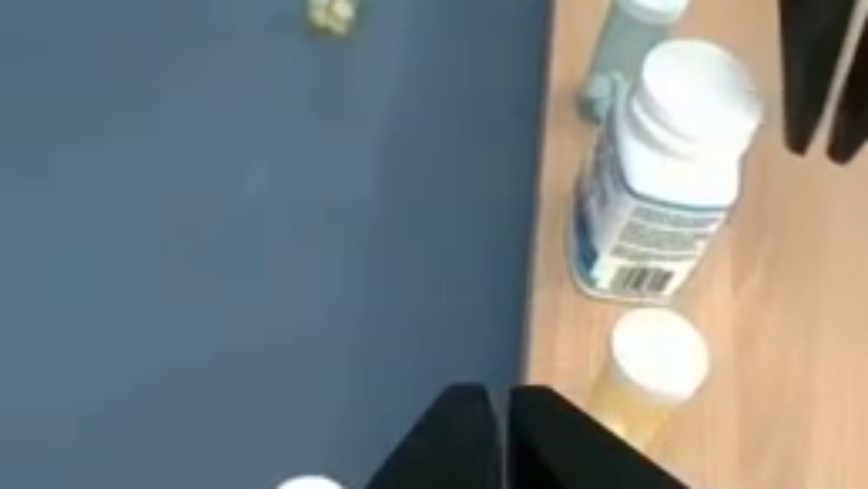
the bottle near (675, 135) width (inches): 1.7
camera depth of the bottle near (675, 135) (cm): 32.1
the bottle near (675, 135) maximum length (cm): 8.9
